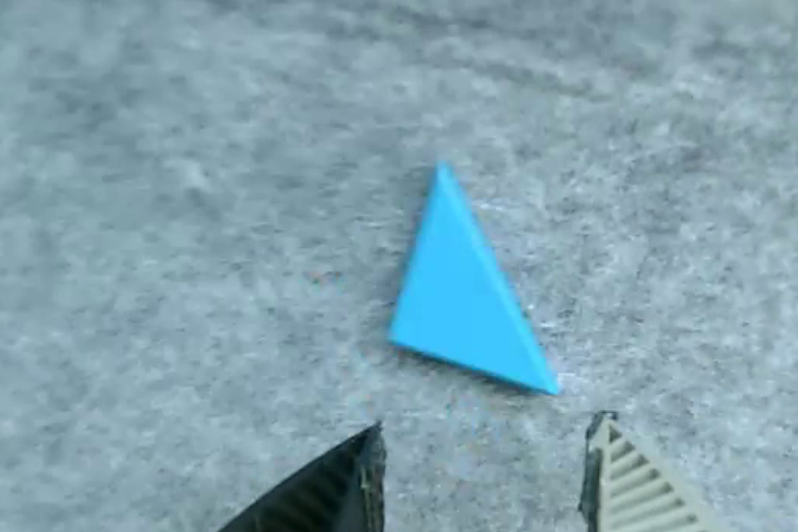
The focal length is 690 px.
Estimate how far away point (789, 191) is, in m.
0.121
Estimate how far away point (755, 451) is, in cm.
13.8
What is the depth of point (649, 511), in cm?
9.6
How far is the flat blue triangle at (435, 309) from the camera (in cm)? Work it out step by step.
True span ≈ 2.4 cm
Edge pixels: (388, 334), (503, 275)
Apparent span = √((503 - 388)² + (334 - 275)²) = 129 px
Depth = focal length × true span / apparent span = 690 × 2.4 / 129 = 12.8 cm
